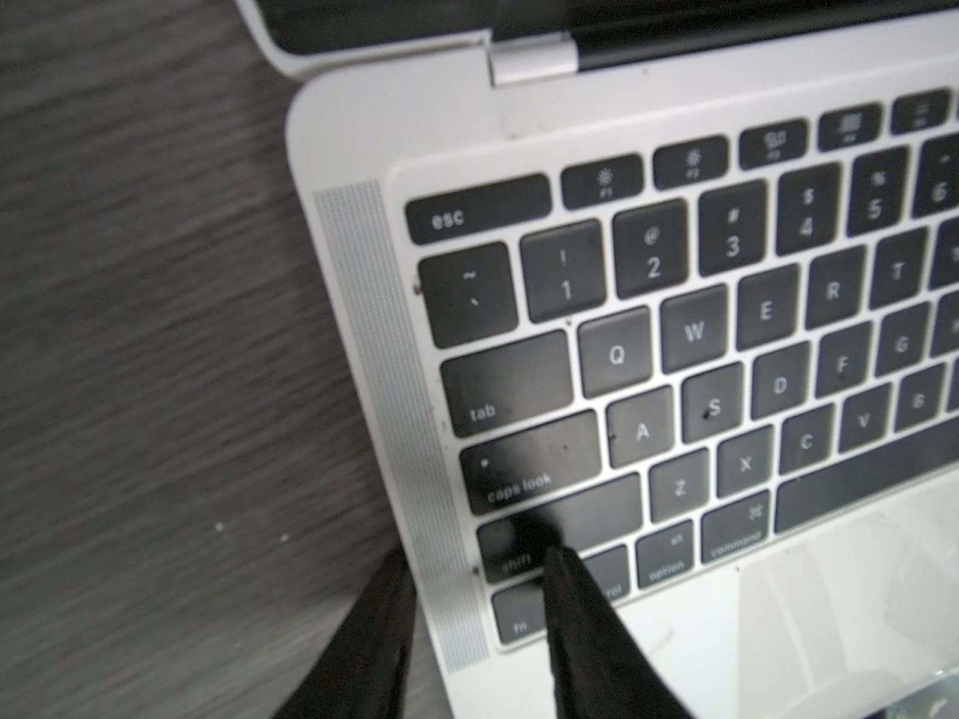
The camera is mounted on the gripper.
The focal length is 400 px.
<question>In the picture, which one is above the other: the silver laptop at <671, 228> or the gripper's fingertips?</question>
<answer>In the picture, the silver laptop at <671, 228> is above the gripper's fingertips.</answer>
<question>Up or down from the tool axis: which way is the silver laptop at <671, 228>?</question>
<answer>In the tool frame, the vertical direction toward the silver laptop at <671, 228> is up.</answer>
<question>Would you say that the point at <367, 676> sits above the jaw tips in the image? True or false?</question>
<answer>False.</answer>
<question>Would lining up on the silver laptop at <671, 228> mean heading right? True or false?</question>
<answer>True.</answer>
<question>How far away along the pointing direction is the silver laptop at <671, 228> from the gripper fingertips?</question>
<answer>Only counting the approach direction, the silver laptop at <671, 228> is forward of the fingertip plane by 1.5 cm.</answer>
